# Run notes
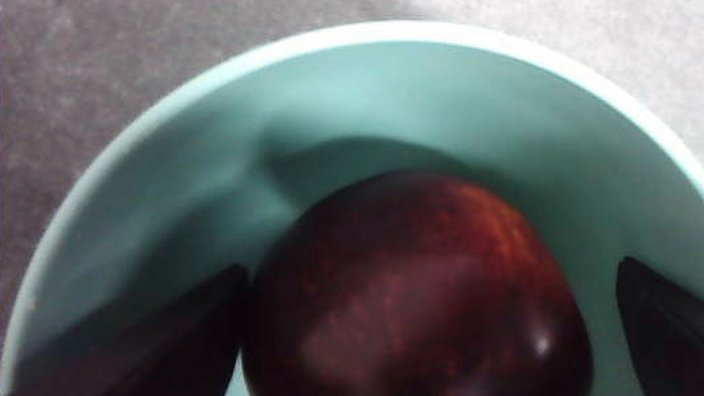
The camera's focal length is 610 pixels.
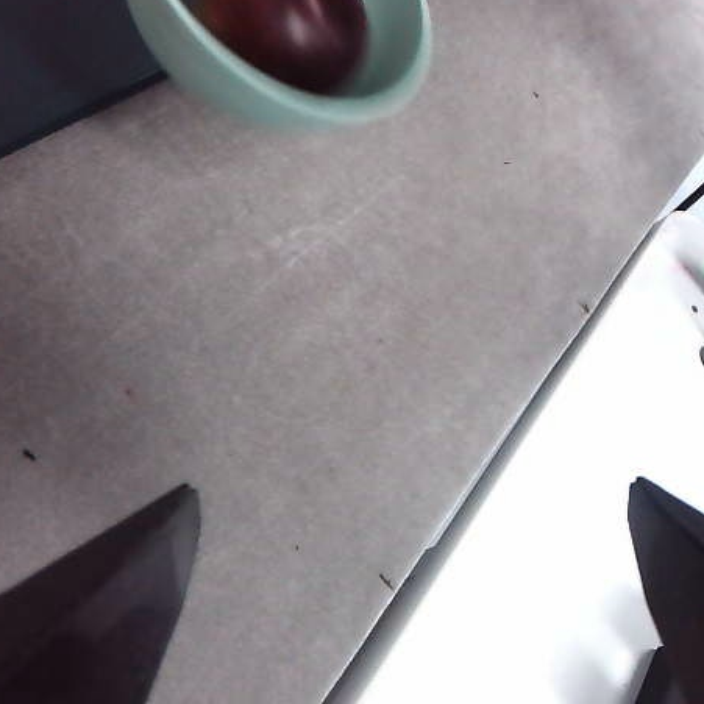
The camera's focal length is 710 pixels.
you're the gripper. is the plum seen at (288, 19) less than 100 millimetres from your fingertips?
no
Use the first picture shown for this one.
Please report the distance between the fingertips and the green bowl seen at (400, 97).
37 millimetres
